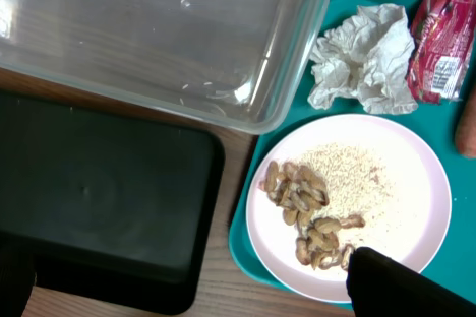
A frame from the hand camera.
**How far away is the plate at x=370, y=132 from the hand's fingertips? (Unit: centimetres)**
27.0cm

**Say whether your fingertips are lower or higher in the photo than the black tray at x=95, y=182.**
lower

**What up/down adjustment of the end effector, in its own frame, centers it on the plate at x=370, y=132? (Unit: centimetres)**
down by 5.3cm

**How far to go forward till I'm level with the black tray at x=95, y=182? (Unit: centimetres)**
22.0cm

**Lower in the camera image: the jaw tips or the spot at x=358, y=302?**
the spot at x=358, y=302

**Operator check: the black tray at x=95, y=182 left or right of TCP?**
left

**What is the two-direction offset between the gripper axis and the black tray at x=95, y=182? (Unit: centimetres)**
left by 10.1cm / down by 11.6cm

